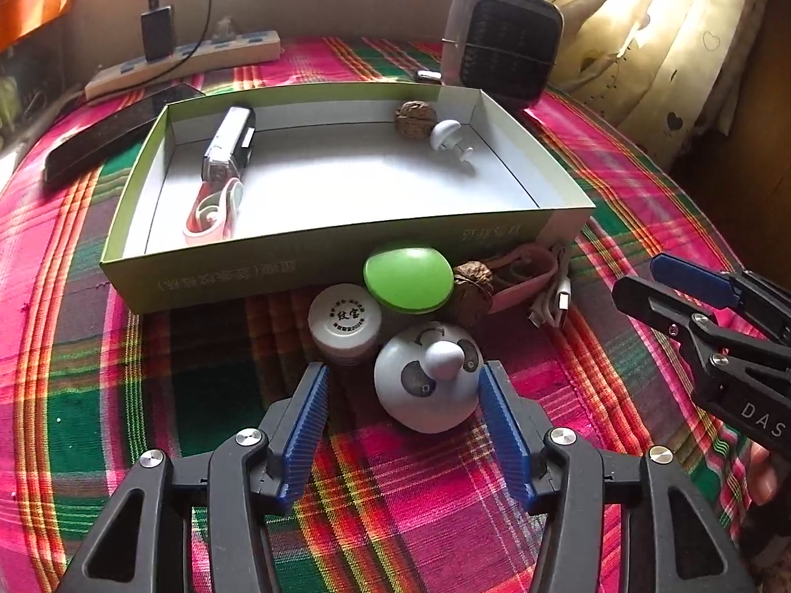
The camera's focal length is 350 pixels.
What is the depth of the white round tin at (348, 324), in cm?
12.8
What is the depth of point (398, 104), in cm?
23.5
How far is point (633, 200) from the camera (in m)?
0.266
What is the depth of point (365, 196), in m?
0.189
